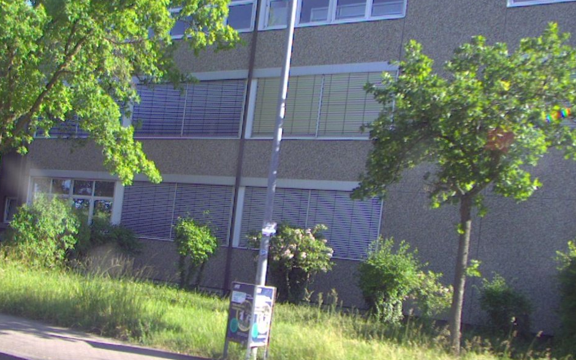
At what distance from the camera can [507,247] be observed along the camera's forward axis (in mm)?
18626

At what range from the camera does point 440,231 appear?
63.4 feet

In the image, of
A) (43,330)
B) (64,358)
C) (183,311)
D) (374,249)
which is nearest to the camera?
(64,358)

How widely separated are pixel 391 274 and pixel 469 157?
687 centimetres

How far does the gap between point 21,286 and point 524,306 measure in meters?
12.2

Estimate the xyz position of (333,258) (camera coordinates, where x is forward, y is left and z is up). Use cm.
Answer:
(2025, -143, -248)

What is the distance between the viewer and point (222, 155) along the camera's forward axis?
2229 cm

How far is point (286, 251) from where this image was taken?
17.2 m

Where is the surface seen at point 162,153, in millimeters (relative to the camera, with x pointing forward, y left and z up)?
(23210, 4810, 1008)

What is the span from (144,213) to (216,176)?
338 centimetres

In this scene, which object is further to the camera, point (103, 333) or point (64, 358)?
point (103, 333)

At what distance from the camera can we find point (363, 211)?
20277 mm

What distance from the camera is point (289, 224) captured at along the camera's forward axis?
60.1 ft

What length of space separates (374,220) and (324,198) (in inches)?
71.2

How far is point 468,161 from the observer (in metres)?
10.4

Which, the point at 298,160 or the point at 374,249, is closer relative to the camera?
the point at 374,249

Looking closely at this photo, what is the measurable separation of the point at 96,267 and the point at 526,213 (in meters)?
15.3

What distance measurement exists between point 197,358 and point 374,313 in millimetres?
8791

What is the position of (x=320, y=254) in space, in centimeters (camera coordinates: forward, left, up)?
(1793, -93, -208)

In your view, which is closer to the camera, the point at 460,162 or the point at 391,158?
the point at 391,158

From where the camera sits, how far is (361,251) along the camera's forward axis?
65.8 feet

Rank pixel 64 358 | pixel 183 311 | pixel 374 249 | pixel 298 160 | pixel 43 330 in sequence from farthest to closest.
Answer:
pixel 298 160, pixel 374 249, pixel 183 311, pixel 43 330, pixel 64 358

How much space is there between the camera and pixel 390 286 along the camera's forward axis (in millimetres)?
17138
